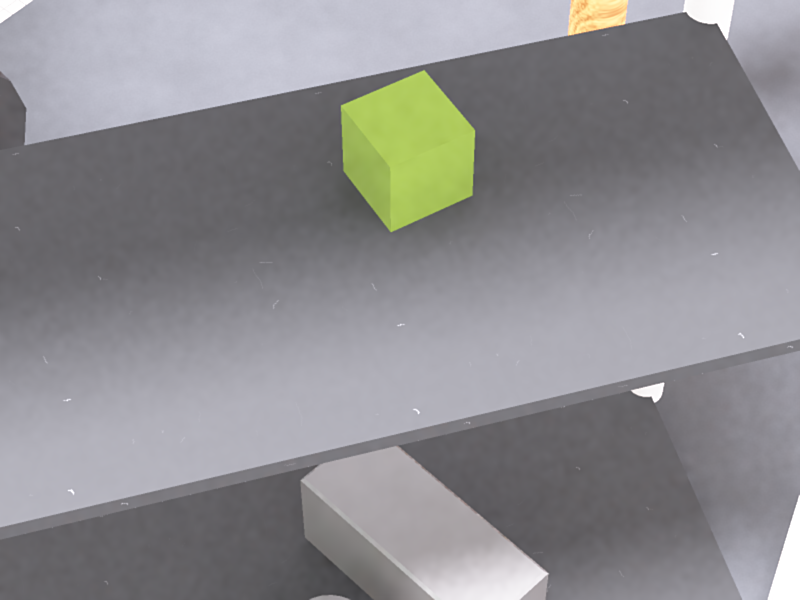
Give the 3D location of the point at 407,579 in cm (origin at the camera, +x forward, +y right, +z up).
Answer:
(77.1, 0.3, -11.4)

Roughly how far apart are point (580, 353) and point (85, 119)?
1.556 feet

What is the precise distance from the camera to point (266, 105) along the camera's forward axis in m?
0.670

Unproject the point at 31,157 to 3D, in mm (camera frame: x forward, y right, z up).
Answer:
(655, -128, 50)

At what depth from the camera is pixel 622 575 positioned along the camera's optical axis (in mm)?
823

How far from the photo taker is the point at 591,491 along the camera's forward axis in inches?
33.46

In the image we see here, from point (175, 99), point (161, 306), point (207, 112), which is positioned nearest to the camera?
point (161, 306)

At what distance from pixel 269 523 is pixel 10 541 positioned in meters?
0.115

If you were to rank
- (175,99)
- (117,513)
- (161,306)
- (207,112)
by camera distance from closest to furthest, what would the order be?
(161,306) < (207,112) < (117,513) < (175,99)

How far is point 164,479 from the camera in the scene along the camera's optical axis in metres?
0.573

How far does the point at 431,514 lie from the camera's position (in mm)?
785

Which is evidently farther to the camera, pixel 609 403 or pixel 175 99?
pixel 175 99

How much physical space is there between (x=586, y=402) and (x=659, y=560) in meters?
0.089

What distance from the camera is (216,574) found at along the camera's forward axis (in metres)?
0.824

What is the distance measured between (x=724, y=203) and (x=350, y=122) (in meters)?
0.131

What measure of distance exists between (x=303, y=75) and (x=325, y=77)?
12 millimetres

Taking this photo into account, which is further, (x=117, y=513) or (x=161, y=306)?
(x=117, y=513)

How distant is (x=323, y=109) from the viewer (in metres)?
0.669

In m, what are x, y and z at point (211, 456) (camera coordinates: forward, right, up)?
(0.578, -0.058, -0.048)

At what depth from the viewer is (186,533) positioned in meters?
0.837

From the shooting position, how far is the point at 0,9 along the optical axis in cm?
229.4

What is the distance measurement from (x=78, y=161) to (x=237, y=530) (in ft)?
0.792
